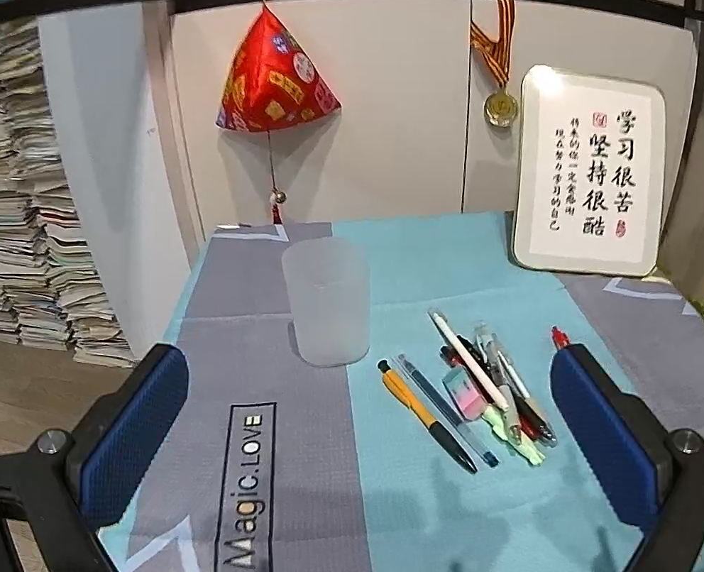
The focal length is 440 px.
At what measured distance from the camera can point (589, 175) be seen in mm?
445

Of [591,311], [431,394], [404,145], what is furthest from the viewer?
[404,145]

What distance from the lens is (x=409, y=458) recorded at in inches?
12.12

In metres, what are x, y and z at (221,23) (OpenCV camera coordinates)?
(-0.225, -0.425, 0.605)

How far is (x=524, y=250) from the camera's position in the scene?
1.588ft

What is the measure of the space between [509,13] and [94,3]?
64.0 cm

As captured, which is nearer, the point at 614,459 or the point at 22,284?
the point at 614,459

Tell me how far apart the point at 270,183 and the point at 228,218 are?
0.12 meters

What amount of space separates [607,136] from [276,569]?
53.6 centimetres

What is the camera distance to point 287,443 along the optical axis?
12.70 inches

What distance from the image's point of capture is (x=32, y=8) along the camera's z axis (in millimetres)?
282

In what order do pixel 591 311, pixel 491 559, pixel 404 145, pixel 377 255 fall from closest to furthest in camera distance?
pixel 491 559 < pixel 591 311 < pixel 377 255 < pixel 404 145

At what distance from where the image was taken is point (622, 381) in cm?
33.8

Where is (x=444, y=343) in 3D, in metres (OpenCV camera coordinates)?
(0.087, 0.055, 0.405)

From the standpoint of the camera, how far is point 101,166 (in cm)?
68.7

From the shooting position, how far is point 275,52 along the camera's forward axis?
0.56m

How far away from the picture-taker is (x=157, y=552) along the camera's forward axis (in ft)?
0.78

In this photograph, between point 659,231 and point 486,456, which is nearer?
point 486,456

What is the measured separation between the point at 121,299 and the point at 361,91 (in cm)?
67.0

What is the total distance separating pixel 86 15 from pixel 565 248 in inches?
31.74

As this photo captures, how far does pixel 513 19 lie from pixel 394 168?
1.147 ft

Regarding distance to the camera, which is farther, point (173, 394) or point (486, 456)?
point (486, 456)

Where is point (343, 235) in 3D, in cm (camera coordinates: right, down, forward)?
(-1.1, -6.6, 57.2)
